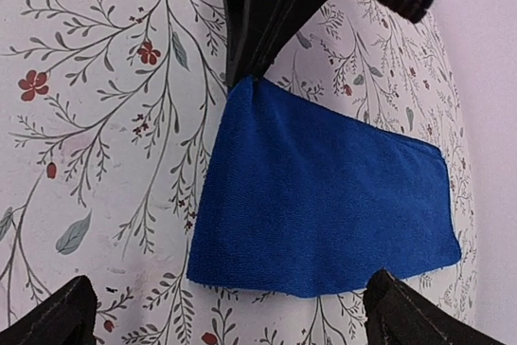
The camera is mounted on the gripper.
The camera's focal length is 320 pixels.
| the fabric @ (22, 166) vertical misalignment, end effector frame | up 1 cm |
| fingers to the blue towel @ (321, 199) forward along the gripper's axis | 12 cm |
| forward reach from fingertips to the fabric @ (22, 166) | 6 cm |
| left/right shift for the fabric @ (22, 166) | left 11 cm |
| fingertip-to-blue towel lateral offset | right 7 cm |
